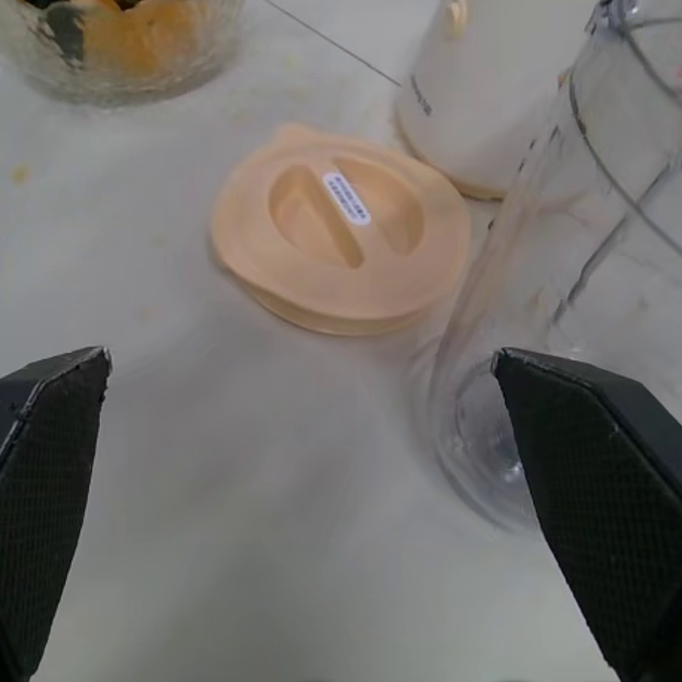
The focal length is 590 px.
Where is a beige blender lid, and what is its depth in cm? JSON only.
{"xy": [343, 234], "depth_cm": 29.9}
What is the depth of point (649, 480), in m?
0.06
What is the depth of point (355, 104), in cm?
39.5
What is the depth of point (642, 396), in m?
0.07
